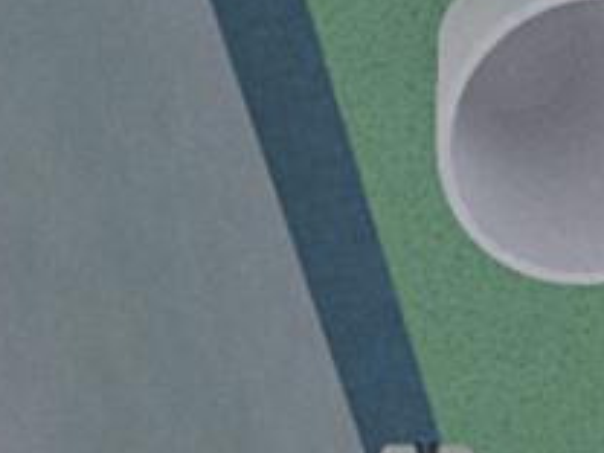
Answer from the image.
Q1. distance camera the spot at 550,239
[millimetres]
A1. Approximately 235 millimeters.

Q2. distance camera the cup at 585,123
[millimetres]
A2. Approximately 283 millimeters.

Q3. distance camera the spot at 309,300
[millimetres]
A3. Approximately 1331 millimeters.

Q4. distance camera the spot at 300,349
[millimetres]
A4. Approximately 1174 millimeters.

Q5. distance camera the spot at 335,190
[millimetres]
A5. Approximately 1283 millimeters.

Q6. distance camera the spot at 532,367
[millimetres]
A6. Approximately 361 millimeters.

Q7. What's the camera depth reading for the spot at 306,320? [millimetres]
A7. Approximately 1266 millimeters.

Q8. How far into the scene is the spot at 4,207, counting from the camera? [millimetres]
A8. Approximately 495 millimeters.

